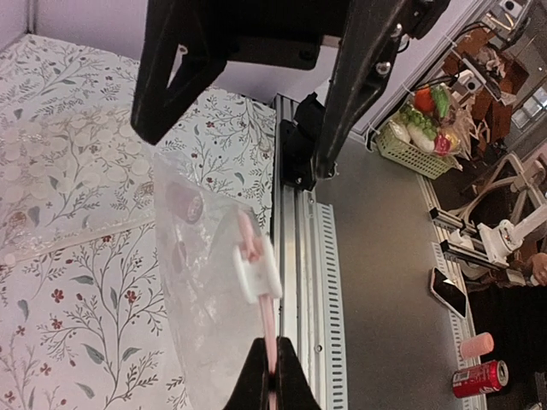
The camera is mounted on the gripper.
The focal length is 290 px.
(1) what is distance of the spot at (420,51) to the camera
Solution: 23.9 inches
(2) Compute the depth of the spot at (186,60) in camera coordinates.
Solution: 5.2 inches
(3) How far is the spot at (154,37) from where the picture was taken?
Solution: 3.5 inches
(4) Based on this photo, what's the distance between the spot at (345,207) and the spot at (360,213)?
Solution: 1.5 inches
